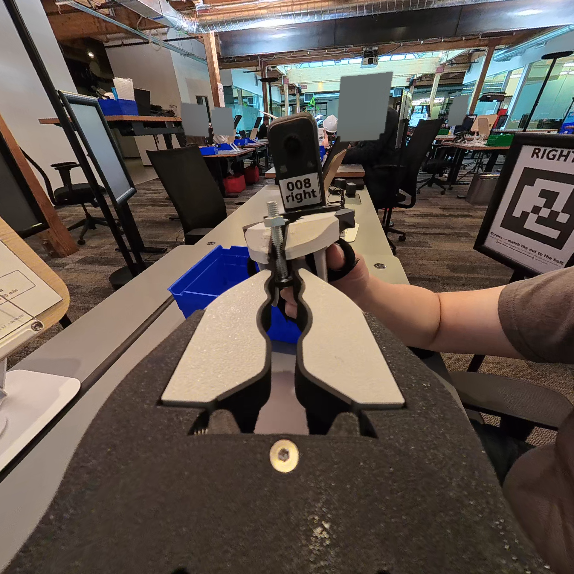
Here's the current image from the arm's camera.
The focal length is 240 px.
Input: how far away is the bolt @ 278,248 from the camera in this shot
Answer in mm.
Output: Around 124 mm.
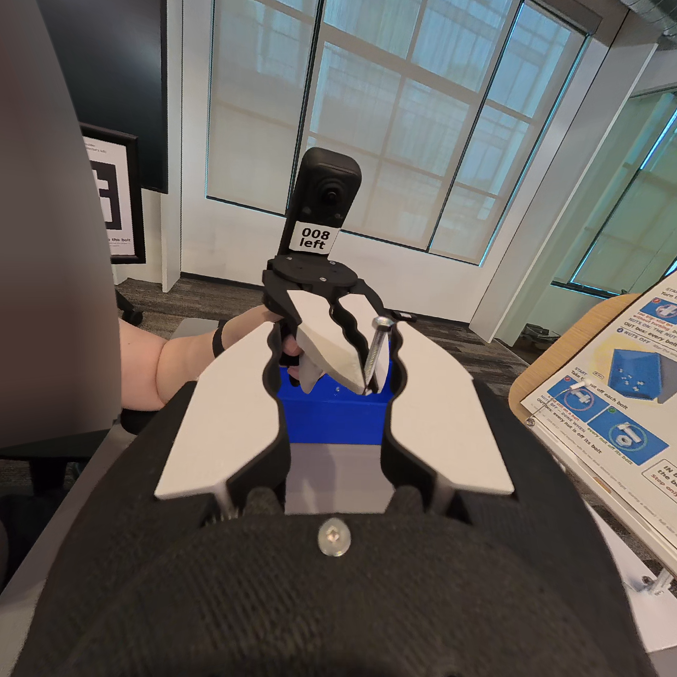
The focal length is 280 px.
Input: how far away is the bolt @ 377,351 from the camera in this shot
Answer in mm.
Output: Around 151 mm.
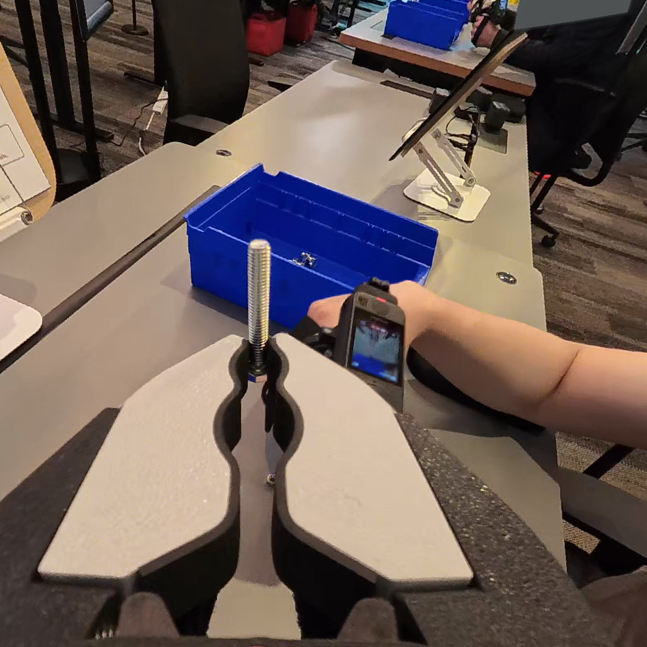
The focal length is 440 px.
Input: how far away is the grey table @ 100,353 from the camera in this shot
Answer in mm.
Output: Around 460 mm.
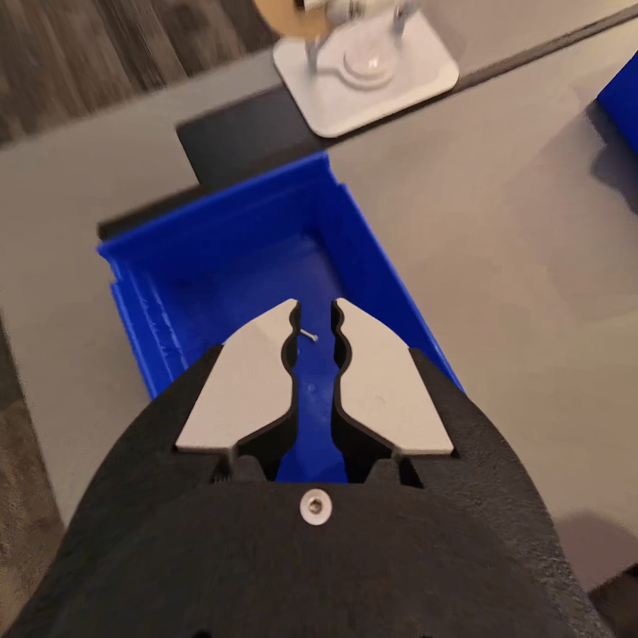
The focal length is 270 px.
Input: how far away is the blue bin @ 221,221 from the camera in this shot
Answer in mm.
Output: Around 254 mm.
